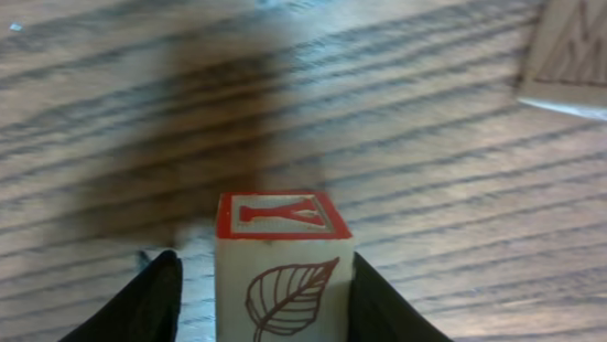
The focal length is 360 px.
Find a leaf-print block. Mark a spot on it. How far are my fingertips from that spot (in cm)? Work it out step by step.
Where the fingertips would meet: at (252, 271), depth ≈ 9.5 cm
Leaf-print block: at (284, 246), depth ≈ 7.4 cm
Forward = object depth - fingertip depth = 7.4 - 9.5 = -2.1 cm
Right of the fingertips ≈ 0.7 cm
Down from the fingertips ≈ -1.3 cm
Distance = sqrt(forward^2 + right^2 + down^2) = sqrt((-2.1)^2 + 0.7^2 + (-1.3)^2) = 2.6 cm
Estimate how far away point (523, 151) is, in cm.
10.4
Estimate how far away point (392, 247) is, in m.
0.11
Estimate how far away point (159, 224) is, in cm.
10.3
